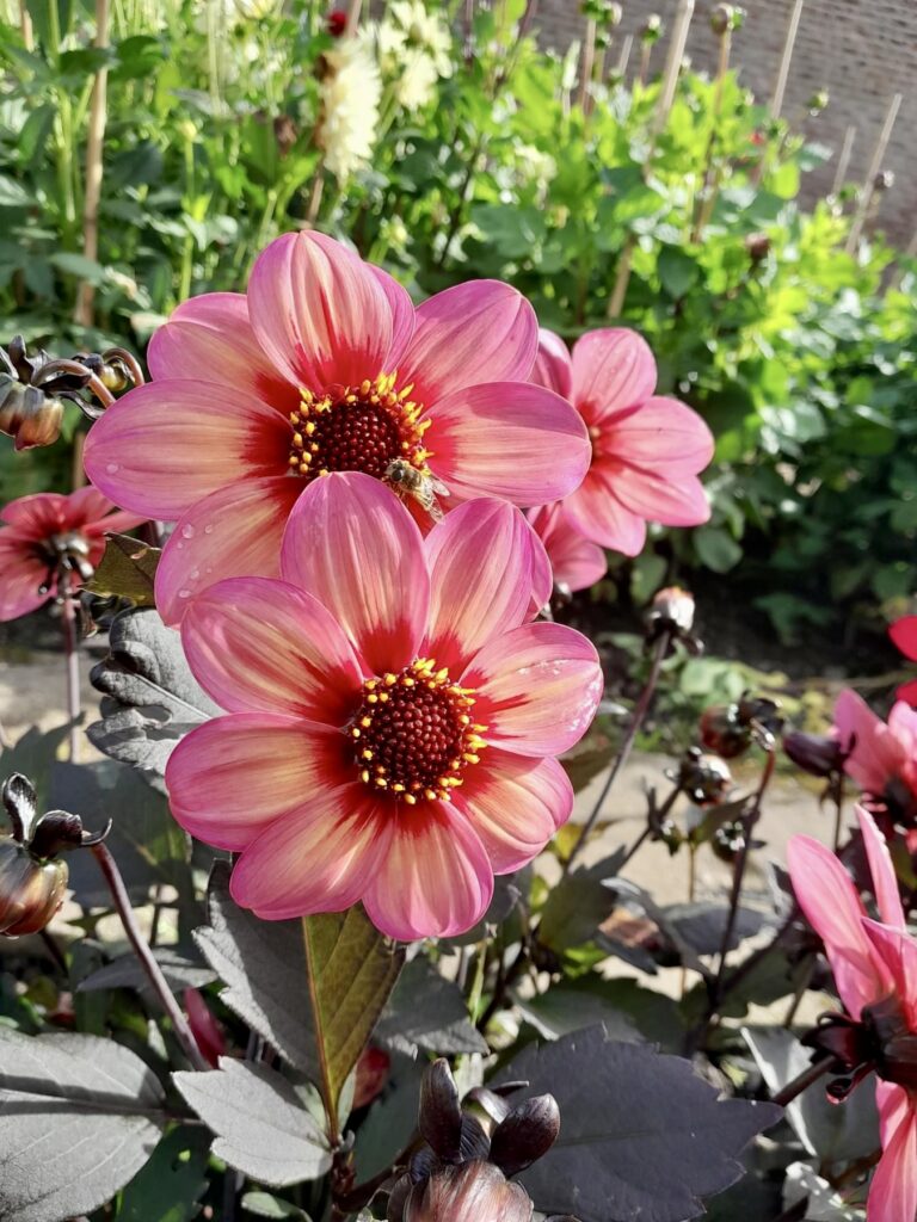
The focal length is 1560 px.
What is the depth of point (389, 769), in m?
0.28
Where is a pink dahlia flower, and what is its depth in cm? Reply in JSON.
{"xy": [327, 408], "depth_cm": 29.1}
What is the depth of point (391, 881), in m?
0.28
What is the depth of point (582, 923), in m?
0.43
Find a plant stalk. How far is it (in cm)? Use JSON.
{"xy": [148, 957], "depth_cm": 33.7}
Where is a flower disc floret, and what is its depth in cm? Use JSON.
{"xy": [416, 733], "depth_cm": 27.8}
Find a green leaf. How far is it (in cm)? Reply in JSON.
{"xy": [346, 989], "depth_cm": 32.2}
